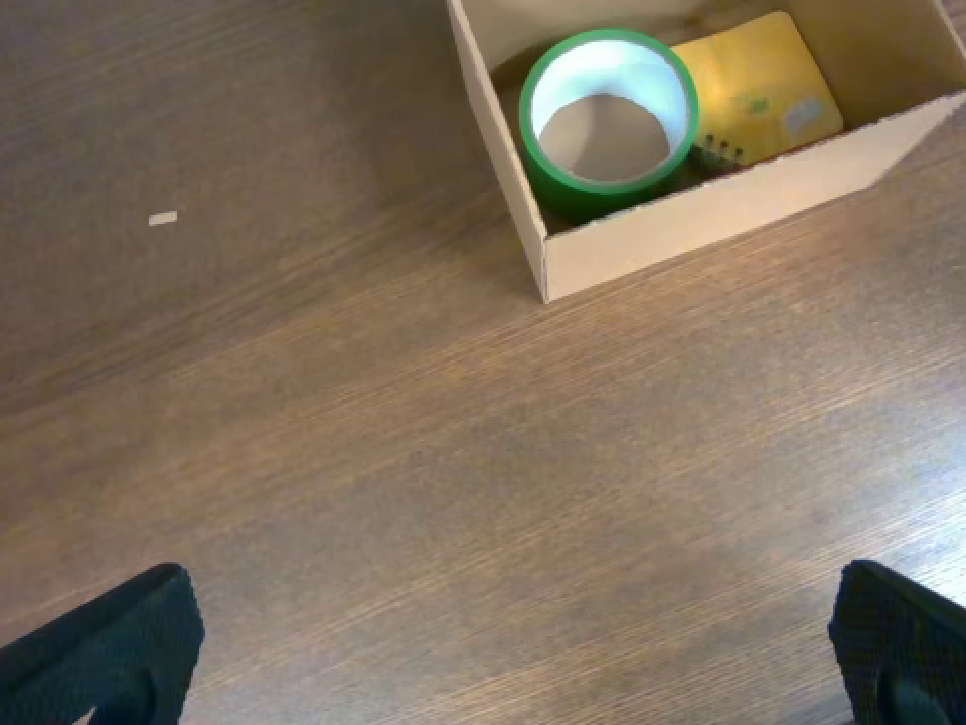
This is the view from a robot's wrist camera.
### If this photo were flipped left-to-right, on which side would the yellow notepad near 771,111 appear, left or right?
left

### If this photo were flipped horizontally, left to right, would the green tape roll near 610,61 be on the right or left side of the yellow notepad near 771,111?
right

### If the camera image were accidentally flipped horizontally once, which side of the gripper would the green tape roll near 610,61 be on, right or left?
left

